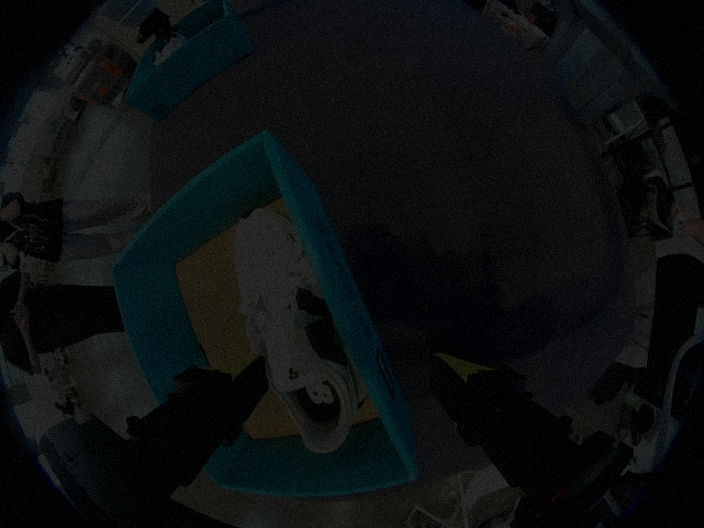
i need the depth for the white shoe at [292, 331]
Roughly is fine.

Around 21 centimeters.

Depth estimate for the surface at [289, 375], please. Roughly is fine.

Around 20 centimeters.

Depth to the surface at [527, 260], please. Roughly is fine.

Around 28 centimeters.

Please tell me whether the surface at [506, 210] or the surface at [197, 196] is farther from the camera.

The surface at [506, 210].

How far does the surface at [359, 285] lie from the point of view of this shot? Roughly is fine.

Around 30 centimeters.

